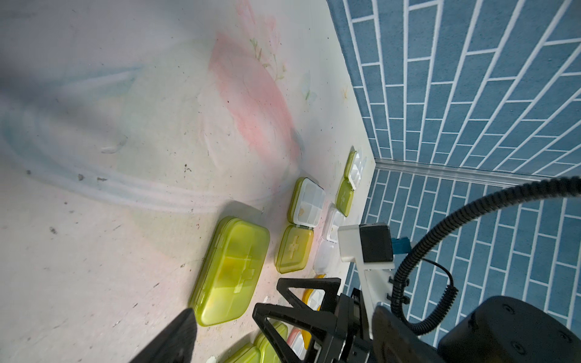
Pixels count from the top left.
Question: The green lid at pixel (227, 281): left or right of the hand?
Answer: left

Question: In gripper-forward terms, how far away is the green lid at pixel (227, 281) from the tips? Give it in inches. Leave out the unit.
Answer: 3.2

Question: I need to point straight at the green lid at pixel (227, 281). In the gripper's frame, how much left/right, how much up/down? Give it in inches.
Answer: 2.2 left, 3.0 down

